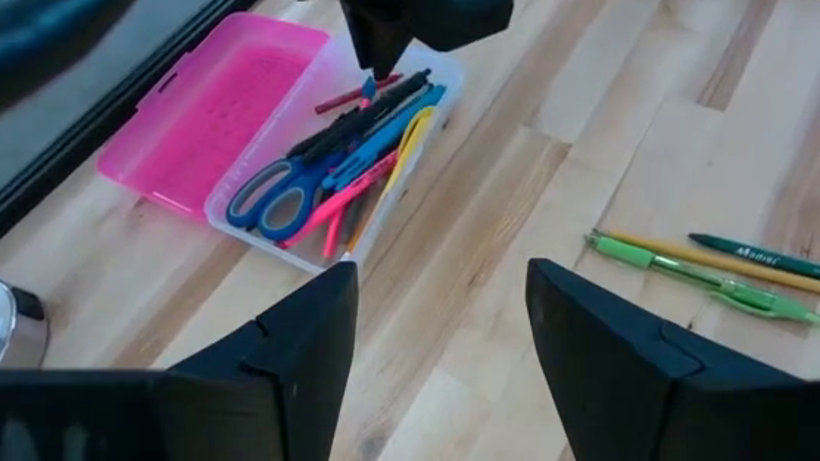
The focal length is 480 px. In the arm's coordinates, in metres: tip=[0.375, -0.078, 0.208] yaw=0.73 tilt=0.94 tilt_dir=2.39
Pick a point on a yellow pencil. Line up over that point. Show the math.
Yellow pencil: at (667, 248)
Going straight down, the gripper lands at: (463, 428)
Gap right in the picture: about 0.146 m
Gap up in the picture: about 0.108 m
Picture right, in the arm's axes = (cos(yaw), sin(yaw)) = (cos(0.73), sin(0.73)) = (0.745, 0.667)
Picture up, in the arm's axes = (-sin(yaw), cos(yaw)) = (-0.667, 0.745)
Move = gap right * picture right + gap up * picture up = 0.146 * (0.745, 0.667) + 0.108 * (-0.667, 0.745) = (0.037, 0.178) m
Goal = tip + move = (0.375, -0.078) + (0.037, 0.178) = (0.412, 0.100) m
Distance to move = sqrt(0.037^2 + 0.178^2) = 0.182 m
Already lined up (within 0.02 m)? 0.182 >= 0.02, so no
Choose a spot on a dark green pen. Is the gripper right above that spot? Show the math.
Dark green pen: at (791, 264)
Going straight down, the gripper lands at: (463, 428)
Gap right in the picture: about 0.213 m
Gap up in the picture: about 0.088 m
Picture right, in the arm's axes = (cos(yaw), sin(yaw)) = (cos(0.73), sin(0.73)) = (0.745, 0.667)
Picture up, in the arm's axes = (-sin(yaw), cos(yaw)) = (-0.667, 0.745)
Move = gap right * picture right + gap up * picture up = 0.213 * (0.745, 0.667) + 0.088 * (-0.667, 0.745) = (0.100, 0.208) m
Goal = tip + move = (0.375, -0.078) + (0.100, 0.208) = (0.475, 0.130) m
Distance to move = sqrt(0.100^2 + 0.208^2) = 0.231 m
Lined up (within 0.02 m)? 0.231 >= 0.02, so no
